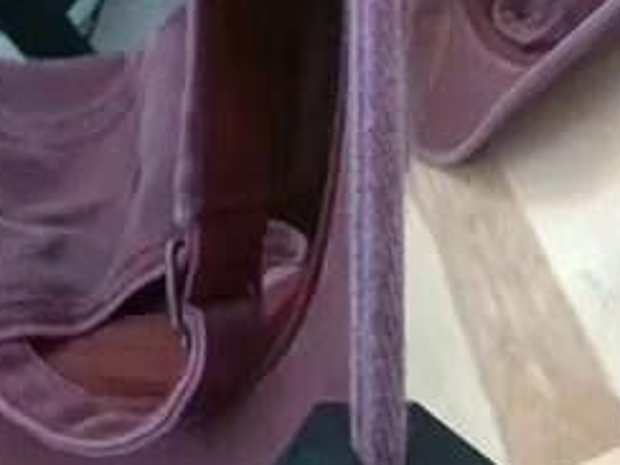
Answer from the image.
(1) Give me the direct distance from the point at (463, 232) to the point at (532, 141). Give it in millimeters. Answer in a sentence.
Solution: Measured in 3D, the distance from the point at (463, 232) to the point at (532, 141) is 64 millimetres.
(2) Who's closer to the camera, the point at (377, 95) or the point at (532, 141)? Answer in a sentence.
Solution: Between the point at (377, 95) and the point at (532, 141), the one that comes first in depth is the point at (377, 95).
(3) dist the point at (539, 303) to the point at (572, 207)? Give it in millimeters. Answer in a sentence.
Solution: The straight-line distance between the point at (539, 303) and the point at (572, 207) is 57 millimetres.
(4) What distance is the point at (463, 232) from the camera at? Give it in millimeters. Answer in a sentence.
Solution: The point at (463, 232) lies at roughly 411 millimetres from the camera.
(5) the depth at the point at (539, 303)? Give it in millimeters. Answer in a sentence.
Solution: In this image, the depth of the point at (539, 303) is roughly 352 millimetres.
(6) Which of these two is further from the camera: the point at (374, 423), the point at (509, 163)? Answer in a sentence.
Solution: From the camera's viewpoint, the farther of the point at (374, 423) and the point at (509, 163) is the point at (509, 163).
(7) Compute the norm of the vector from the point at (509, 163) to the point at (374, 423). Give it in millimeters. Answer in a sentence.
Solution: The distance from the point at (509, 163) to the point at (374, 423) is 359 millimetres.
